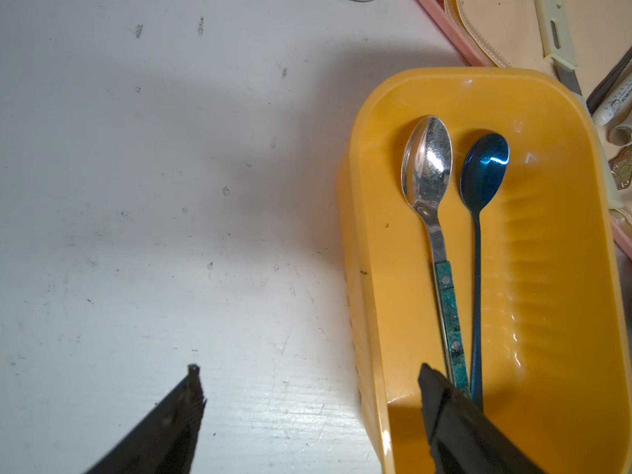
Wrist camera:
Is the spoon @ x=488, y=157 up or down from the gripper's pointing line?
Up

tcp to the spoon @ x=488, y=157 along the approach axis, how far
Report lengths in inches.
5.5 in

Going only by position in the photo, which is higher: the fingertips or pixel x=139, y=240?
Pixel x=139, y=240

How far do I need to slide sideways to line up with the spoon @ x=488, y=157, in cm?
Right 13.4 cm

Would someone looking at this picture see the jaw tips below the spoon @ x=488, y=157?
Yes

